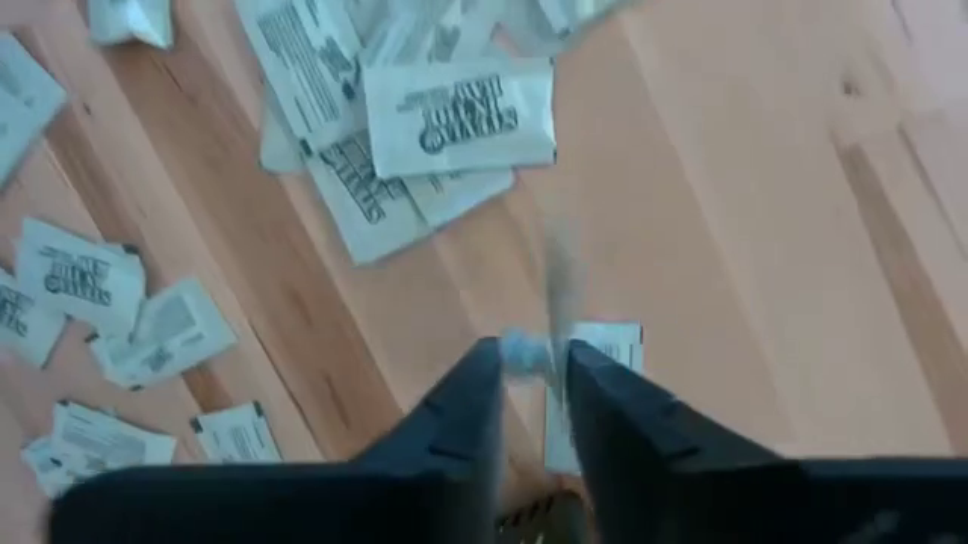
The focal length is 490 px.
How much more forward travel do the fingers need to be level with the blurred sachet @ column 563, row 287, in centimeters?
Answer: 6.9
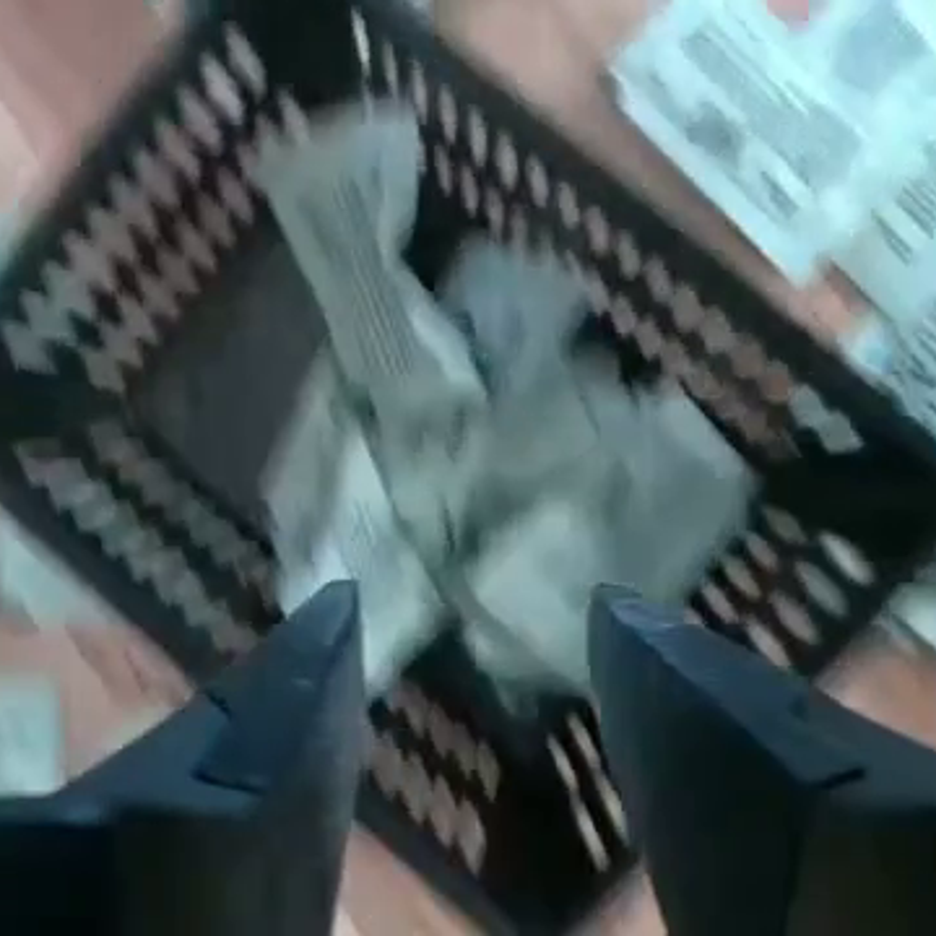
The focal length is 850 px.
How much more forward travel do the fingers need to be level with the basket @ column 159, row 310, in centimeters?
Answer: 9.4
